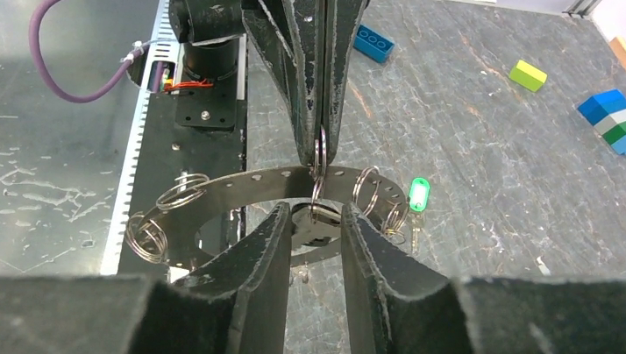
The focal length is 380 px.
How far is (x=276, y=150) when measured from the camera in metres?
0.462

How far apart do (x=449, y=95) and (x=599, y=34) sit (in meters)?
0.437

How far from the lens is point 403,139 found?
507 millimetres

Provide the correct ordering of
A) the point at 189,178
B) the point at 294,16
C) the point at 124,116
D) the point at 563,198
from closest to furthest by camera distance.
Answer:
the point at 294,16 → the point at 189,178 → the point at 124,116 → the point at 563,198

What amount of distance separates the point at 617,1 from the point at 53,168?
1017 mm

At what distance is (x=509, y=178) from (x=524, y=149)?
0.217 feet

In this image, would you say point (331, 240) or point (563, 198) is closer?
point (331, 240)

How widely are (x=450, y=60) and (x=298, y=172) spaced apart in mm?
544

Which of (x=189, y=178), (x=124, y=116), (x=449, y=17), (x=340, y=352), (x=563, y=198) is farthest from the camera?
(x=449, y=17)

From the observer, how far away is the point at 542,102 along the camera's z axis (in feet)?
1.964

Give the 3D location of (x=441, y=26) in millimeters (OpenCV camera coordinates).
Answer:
(226, -264, 650)

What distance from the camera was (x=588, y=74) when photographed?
0.661 meters

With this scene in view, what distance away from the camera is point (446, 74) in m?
0.590

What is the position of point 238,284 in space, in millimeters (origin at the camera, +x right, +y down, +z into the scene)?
(-14, 20, 73)

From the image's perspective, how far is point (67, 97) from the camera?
0.356 m

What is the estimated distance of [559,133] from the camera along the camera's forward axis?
57.1 cm

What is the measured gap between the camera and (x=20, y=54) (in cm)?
45.9

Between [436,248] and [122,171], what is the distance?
0.359 metres

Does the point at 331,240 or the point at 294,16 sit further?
the point at 331,240

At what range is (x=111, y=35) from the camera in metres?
0.502

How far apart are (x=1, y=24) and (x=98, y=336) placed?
61.7cm

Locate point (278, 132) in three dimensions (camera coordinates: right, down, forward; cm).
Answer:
(-4.3, -5.6, 47.6)

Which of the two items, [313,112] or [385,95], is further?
[385,95]
